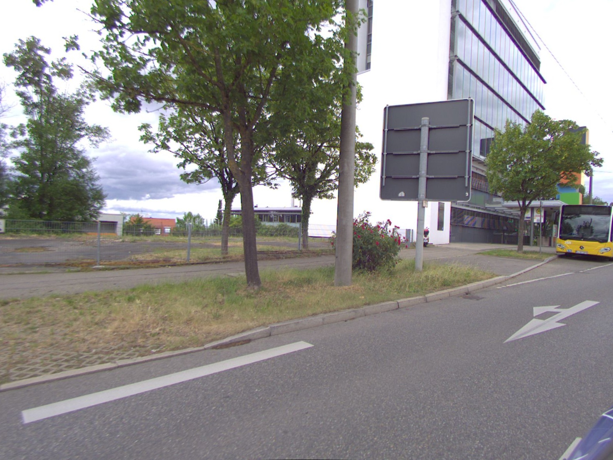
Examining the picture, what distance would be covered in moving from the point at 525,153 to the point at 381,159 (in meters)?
11.4

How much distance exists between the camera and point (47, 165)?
2887 centimetres

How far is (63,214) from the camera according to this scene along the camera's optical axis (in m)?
29.8

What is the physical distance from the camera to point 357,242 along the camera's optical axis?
9.81 meters

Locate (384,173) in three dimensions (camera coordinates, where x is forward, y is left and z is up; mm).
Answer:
(12303, -2528, 1763)

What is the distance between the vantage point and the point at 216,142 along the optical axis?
470 inches

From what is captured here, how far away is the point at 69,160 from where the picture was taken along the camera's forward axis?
3156cm

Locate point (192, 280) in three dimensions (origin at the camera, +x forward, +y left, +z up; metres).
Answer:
(8.20, 2.45, -1.05)

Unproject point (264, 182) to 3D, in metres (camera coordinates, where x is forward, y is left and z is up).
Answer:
(15.55, 1.72, 1.86)

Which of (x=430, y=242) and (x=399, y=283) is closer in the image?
(x=399, y=283)

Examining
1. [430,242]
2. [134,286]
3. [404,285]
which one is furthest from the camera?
[430,242]

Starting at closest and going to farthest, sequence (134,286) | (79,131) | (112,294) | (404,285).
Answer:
(112,294) → (134,286) → (404,285) → (79,131)

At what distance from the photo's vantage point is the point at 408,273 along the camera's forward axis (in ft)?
34.0

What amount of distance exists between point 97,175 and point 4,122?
7298mm

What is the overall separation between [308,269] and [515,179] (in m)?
14.5

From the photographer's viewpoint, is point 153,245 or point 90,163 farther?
point 90,163

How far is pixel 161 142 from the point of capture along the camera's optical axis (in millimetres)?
13059

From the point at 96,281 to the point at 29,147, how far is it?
92.4ft

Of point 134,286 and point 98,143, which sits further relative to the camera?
point 98,143

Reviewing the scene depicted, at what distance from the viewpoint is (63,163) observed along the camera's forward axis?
29.6m

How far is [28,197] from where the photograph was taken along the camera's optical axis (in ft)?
98.8

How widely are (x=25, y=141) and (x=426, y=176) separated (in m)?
32.1

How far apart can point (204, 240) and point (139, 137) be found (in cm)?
1174
